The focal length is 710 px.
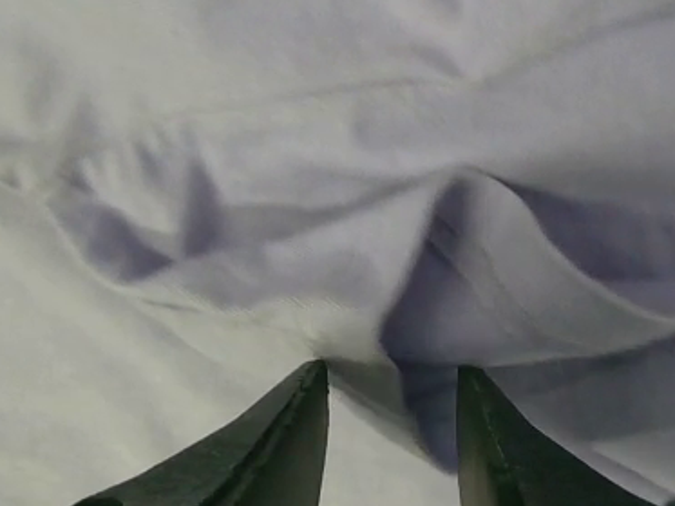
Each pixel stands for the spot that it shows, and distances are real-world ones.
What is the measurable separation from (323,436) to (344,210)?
4.9 centimetres

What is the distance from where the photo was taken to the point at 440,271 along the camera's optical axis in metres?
0.154

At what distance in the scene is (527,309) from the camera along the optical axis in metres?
0.145

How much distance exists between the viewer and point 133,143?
0.177 meters

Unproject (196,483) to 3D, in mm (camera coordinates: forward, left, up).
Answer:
(85, 17, -28)

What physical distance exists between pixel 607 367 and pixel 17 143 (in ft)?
0.511

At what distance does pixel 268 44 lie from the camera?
15.7 centimetres

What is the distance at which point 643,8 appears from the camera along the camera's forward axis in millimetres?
126

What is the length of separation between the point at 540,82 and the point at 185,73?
8.0 centimetres

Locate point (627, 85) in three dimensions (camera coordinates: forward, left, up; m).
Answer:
(0.130, -0.054, 0.032)

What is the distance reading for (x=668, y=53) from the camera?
126mm

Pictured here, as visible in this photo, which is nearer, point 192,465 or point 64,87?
point 192,465

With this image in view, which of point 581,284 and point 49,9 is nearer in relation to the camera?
point 581,284

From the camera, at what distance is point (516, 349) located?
14.9 centimetres

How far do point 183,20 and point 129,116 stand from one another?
0.027m

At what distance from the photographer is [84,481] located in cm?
23.4

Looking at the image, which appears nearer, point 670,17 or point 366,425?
point 670,17

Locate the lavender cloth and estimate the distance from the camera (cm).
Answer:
(634, 134), 13.2 cm
